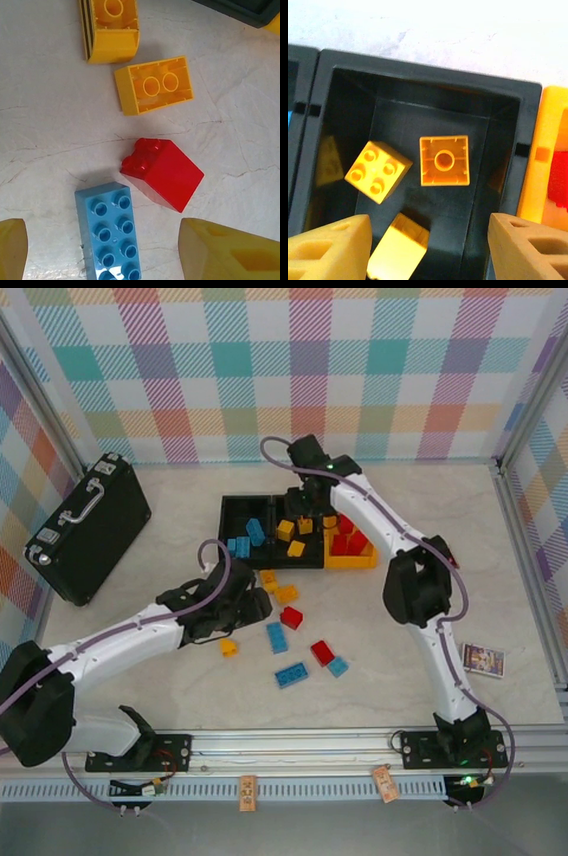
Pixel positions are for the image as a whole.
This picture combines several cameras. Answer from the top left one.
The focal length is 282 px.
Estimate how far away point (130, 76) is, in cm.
17.5
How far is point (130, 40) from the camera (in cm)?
17.9
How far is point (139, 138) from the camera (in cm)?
20.5
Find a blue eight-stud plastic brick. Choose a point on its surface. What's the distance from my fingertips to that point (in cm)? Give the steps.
Where the fingertips would meet: pixel (102, 234), depth ≈ 9.3 cm
Blue eight-stud plastic brick: pixel (110, 241), depth ≈ 17.4 cm
Forward = object depth - fingertip depth = 17.4 - 9.3 = 8.1 cm
Right of the fingertips ≈ 0.6 cm
Down from the fingertips ≈ 3.6 cm
Total distance = √(forward² + right² + down²) = √(8.1² + 0.6² + 3.6²) = 8.9 cm
